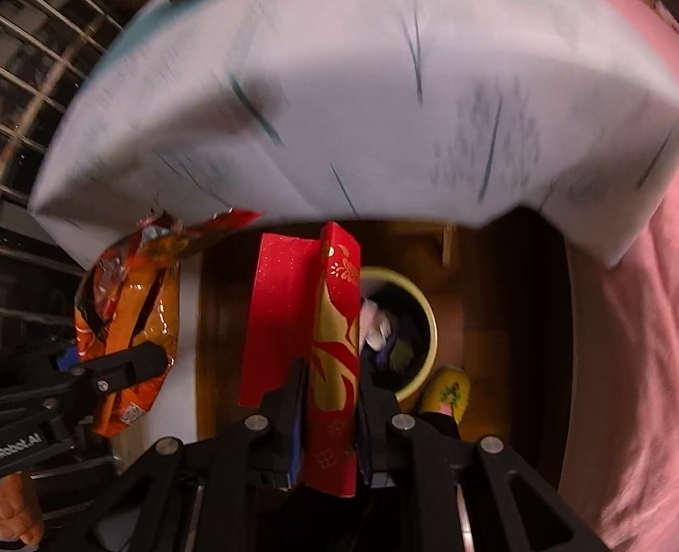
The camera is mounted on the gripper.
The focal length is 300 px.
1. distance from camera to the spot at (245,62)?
Roughly 11.8 centimetres
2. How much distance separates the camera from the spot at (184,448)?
Roughly 6.7 centimetres
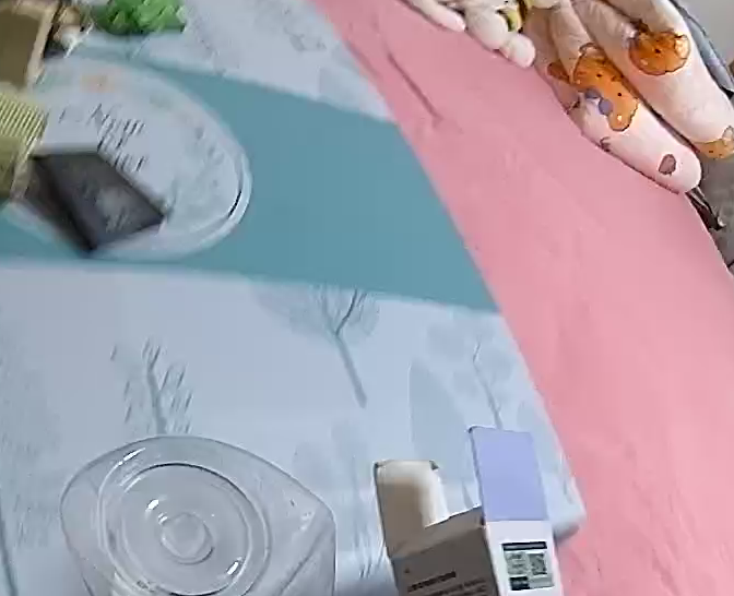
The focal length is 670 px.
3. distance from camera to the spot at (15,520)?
Roughly 23.1 centimetres
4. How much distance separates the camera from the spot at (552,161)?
Roughly 134.7 centimetres
